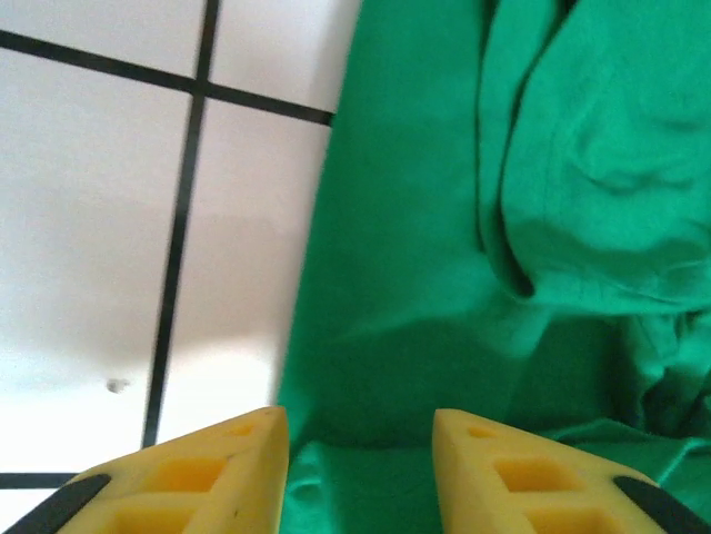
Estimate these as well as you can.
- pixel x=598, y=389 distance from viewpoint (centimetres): 14
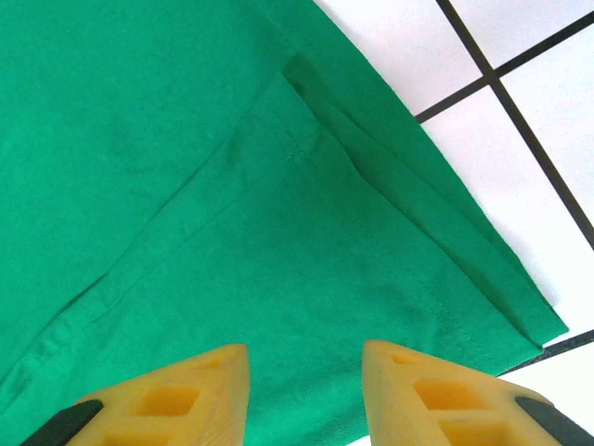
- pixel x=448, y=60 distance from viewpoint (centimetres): 14
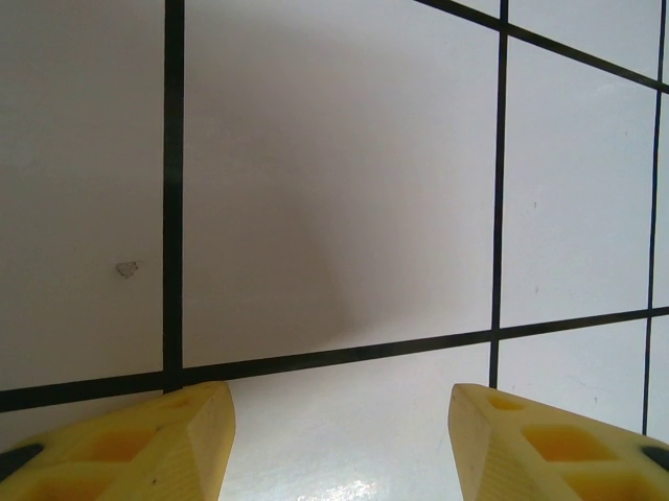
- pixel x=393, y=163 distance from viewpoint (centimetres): 11
